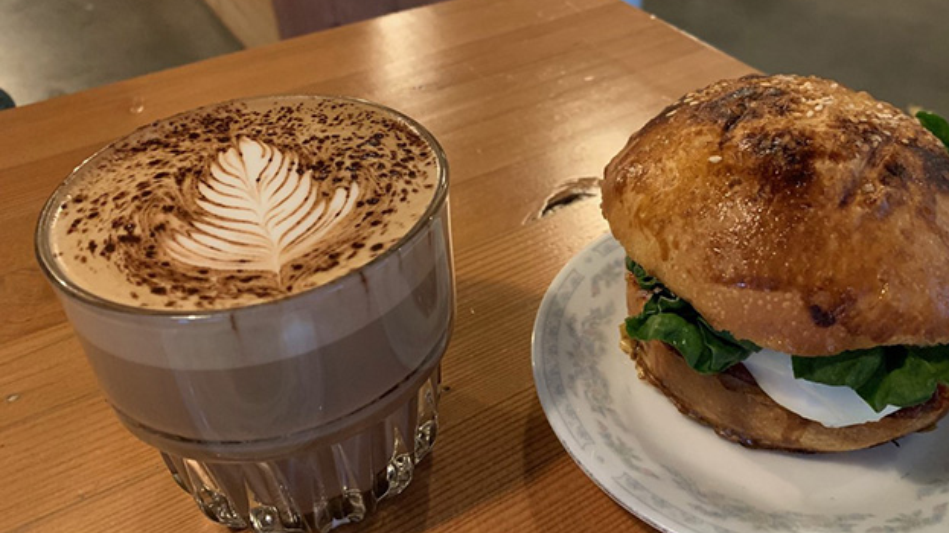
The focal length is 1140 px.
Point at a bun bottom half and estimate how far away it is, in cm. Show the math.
Position in the image: (760, 410)
Opposite edges: (620, 346), (928, 428)
Size in the image = √((928 − 620)² + (428 − 346)²) = 319 px
Actual size ≈ 9.0 cm
Depth = focal length × actual size / size in the image = 1140 × 9.0 / 319 = 32.2 cm
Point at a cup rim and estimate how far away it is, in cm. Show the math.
Position in the image: (236, 309)
Opposite edges: (38, 264), (447, 175)
Size in the image = √((447 − 38)² + (264 − 175)²) = 419 px
Actual size ≈ 9.9 cm
Depth = focal length × actual size / size in the image = 1140 × 9.9 / 419 = 26.9 cm
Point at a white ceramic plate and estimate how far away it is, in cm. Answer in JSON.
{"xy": [792, 488], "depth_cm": 31.4}
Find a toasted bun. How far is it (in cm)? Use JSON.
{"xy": [805, 217], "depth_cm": 30.6}
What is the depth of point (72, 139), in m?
0.479
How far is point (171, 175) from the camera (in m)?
0.301
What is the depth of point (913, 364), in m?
0.308
